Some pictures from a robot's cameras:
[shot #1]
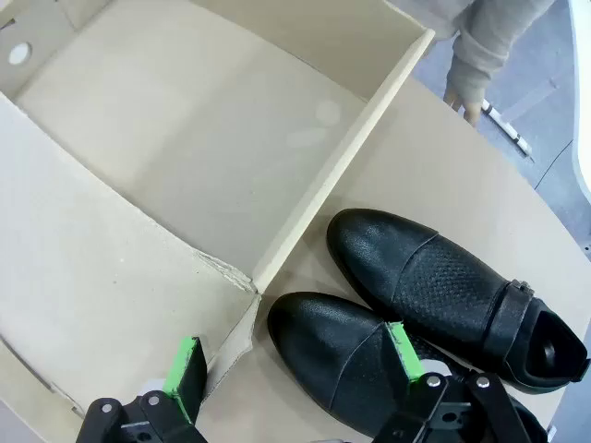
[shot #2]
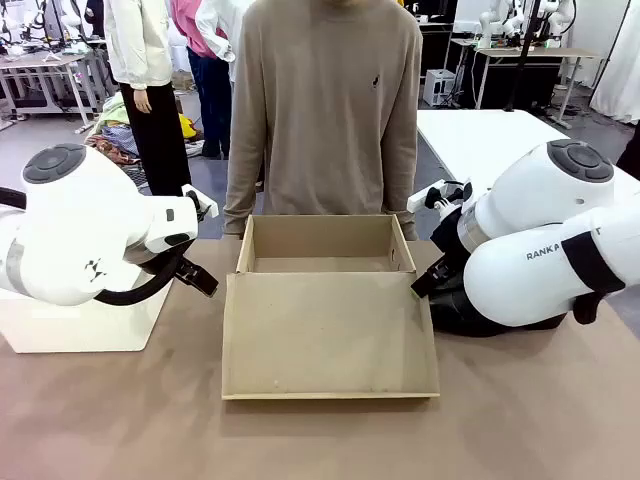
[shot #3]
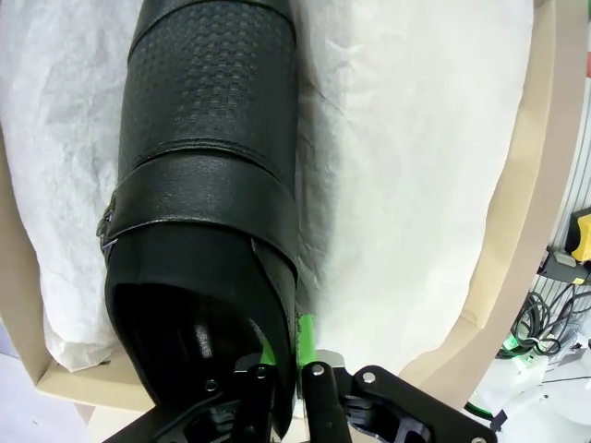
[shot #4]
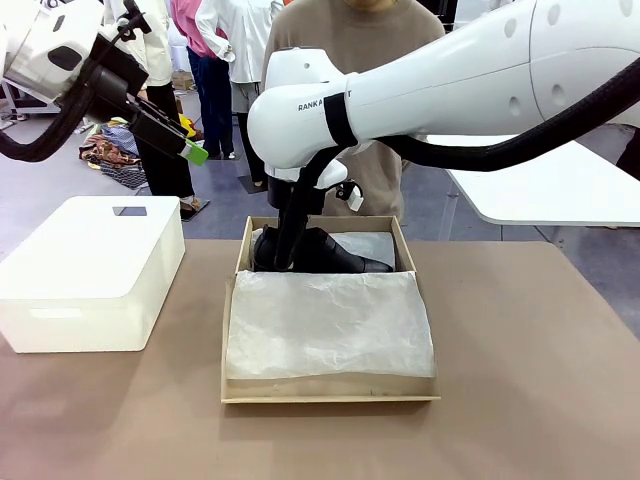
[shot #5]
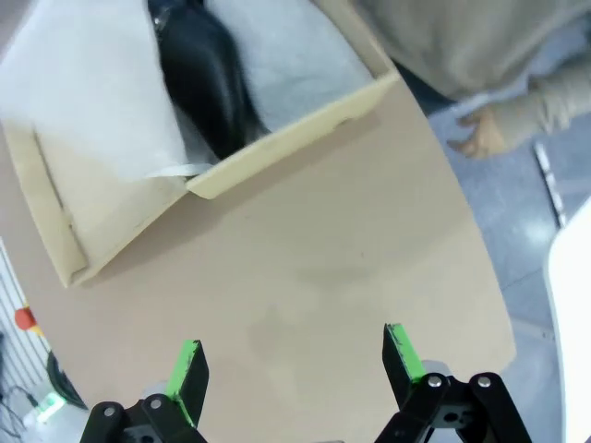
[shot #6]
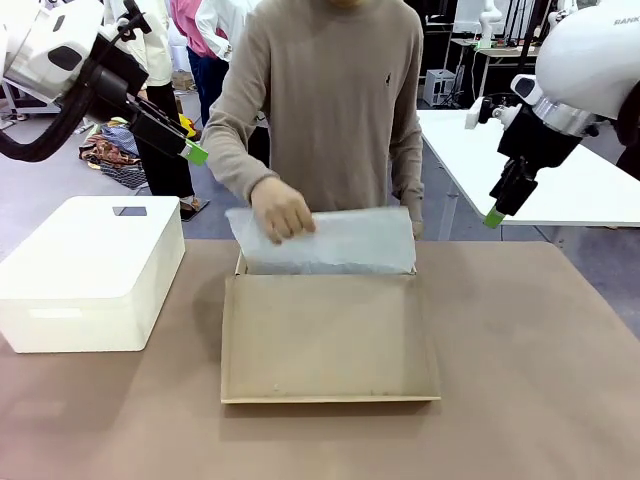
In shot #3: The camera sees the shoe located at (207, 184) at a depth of 91 millimeters.
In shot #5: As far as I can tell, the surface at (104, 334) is 371 millimeters from the camera.
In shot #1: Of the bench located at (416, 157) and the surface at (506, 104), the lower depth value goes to the bench located at (416, 157).
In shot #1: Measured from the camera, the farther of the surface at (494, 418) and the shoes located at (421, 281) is the shoes located at (421, 281).
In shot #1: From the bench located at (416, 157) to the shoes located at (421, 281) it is 135 millimeters.
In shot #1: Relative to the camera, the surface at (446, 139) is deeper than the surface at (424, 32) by 124 millimeters.
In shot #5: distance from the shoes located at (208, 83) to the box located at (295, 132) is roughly 98 millimeters
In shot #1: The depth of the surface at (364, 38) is 234 millimeters.
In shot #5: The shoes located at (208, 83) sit 288 millimeters from the camera.
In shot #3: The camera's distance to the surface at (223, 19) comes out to 100 millimeters.
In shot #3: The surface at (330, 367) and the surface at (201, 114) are 90 millimeters apart.
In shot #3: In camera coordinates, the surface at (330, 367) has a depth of 105 millimeters.
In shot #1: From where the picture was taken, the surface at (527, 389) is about 208 millimeters away.
